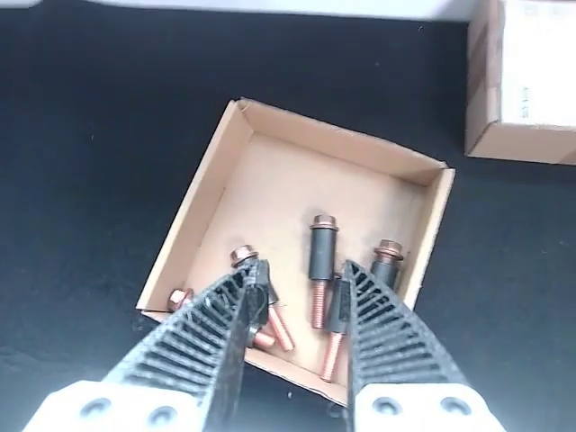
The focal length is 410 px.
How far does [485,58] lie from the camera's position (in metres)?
0.272

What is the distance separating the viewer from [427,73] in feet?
1.050

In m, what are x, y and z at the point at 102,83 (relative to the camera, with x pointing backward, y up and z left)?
(-0.351, 0.108, 0.156)

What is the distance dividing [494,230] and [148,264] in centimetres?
24.9

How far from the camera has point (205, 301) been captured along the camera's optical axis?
10.9 cm

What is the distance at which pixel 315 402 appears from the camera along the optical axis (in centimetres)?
27.1

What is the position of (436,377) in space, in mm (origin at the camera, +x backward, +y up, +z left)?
(-83, -34, -31)

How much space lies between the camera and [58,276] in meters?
0.310

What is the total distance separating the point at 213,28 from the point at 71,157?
16.1cm

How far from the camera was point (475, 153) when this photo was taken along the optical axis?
29.2 centimetres

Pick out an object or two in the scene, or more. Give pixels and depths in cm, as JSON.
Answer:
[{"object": "box floor", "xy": [278, 179], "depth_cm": 30.9}]

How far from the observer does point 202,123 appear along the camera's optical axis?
33.2 cm

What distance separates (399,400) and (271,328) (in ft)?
0.664

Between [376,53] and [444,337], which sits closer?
[444,337]

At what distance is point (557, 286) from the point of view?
10.51 inches

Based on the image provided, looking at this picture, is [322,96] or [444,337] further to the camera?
[322,96]

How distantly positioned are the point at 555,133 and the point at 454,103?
0.078m
